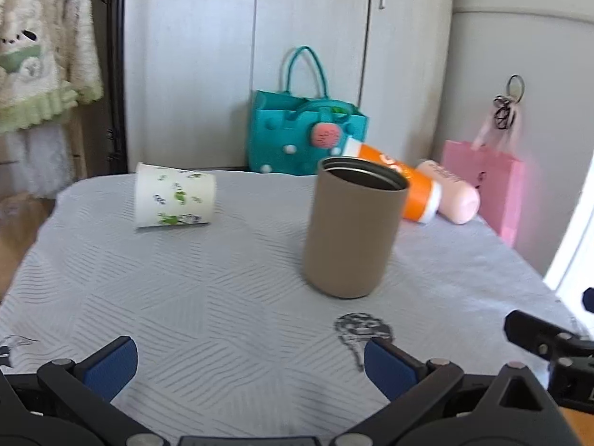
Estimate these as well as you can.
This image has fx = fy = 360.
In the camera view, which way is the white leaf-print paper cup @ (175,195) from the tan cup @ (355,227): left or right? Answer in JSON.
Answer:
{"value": "left"}
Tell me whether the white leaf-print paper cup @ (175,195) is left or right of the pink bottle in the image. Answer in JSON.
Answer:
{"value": "left"}
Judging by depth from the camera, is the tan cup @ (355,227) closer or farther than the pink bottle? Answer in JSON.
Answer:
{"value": "closer"}
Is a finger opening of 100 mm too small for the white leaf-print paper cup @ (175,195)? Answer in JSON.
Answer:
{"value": false}
